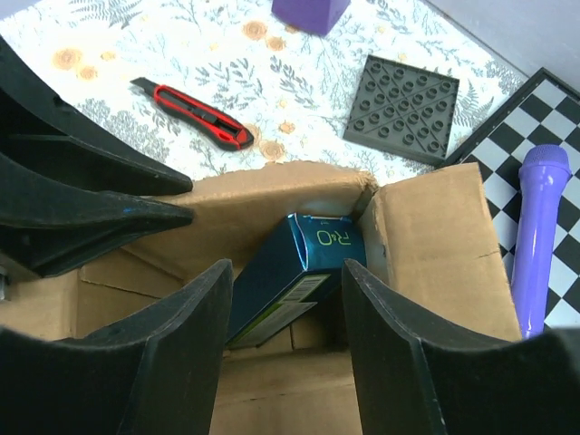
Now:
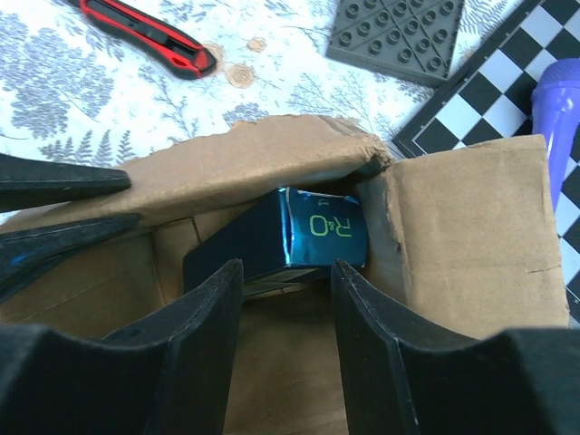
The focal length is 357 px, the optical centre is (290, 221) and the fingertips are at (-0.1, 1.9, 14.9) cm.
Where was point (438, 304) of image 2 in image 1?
[413, 290]
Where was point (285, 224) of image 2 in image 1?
[297, 238]
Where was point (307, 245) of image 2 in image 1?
[317, 252]
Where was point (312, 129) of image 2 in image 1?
[323, 167]
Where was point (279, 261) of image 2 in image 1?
[298, 269]
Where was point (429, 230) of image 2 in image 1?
[405, 232]
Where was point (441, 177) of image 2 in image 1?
[412, 193]
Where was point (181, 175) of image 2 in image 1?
[228, 187]
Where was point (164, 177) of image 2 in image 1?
[215, 187]
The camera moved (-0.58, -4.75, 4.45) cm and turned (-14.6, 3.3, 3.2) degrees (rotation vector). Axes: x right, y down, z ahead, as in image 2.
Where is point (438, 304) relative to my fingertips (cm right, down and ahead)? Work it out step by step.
Match in image 1: (413, 290)
Lens distortion: small
With the camera's turn undone = (413, 290) rotated by (14.6, -3.3, -3.2) degrees = (390, 192)
Shift in y = 192 - 304 = -112 px
Pixels from centre = 192 - 221 = -29 px
Depth = (focal length * move down - pixels from centre * move ahead) / shift = (357 * (-4.75) - (-29) * 4.45) / (-112) = (-1695.75 - (-129.05)) / (-112) = -1566.7 / (-112) = 14.0 cm
Right of the camera = (x - centre x) * depth / focal length = (438 - 290) * 14.0 / 357 = 5.8 cm
Down from the camera = (y - centre y) * depth / focal length = (304 - 221) * 14.0 / 357 = 3.3 cm
From the fingertips = (right, down, depth) - fingertips = (5.8, 3.3, 14.0) - (-0.1, 1.9, 14.9) = (5.9, 1.4, -0.9) cm
Between the fingers? no
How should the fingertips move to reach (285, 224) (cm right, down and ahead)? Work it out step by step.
Match in image 1: (297, 238)
Lens distortion: small
With the camera's turn undone = (297, 238) rotated by (14.6, -3.3, -3.2) degrees = (275, 146)
Shift in y = 146 - 224 = -78 px
Pixels from centre = 146 - 221 = -75 px
Depth = (focal length * move down - pixels from centre * move ahead) / shift = (357 * (-4.75) - (-75) * 4.45) / (-78) = (-1695.75 - (-333.75)) / (-78) = -1362 / (-78) = 17.5 cm
Right of the camera = (x - centre x) * depth / focal length = (285 - 290) * 17.5 / 357 = -0.2 cm
Down from the camera = (y - centre y) * depth / focal length = (224 - 221) * 17.5 / 357 = 0.1 cm
From the fingertips = (right, down, depth) - fingertips = (-0.2, 0.1, 17.5) - (-0.1, 1.9, 14.9) = (-0.1, -1.8, 2.6) cm
Between the fingers? no
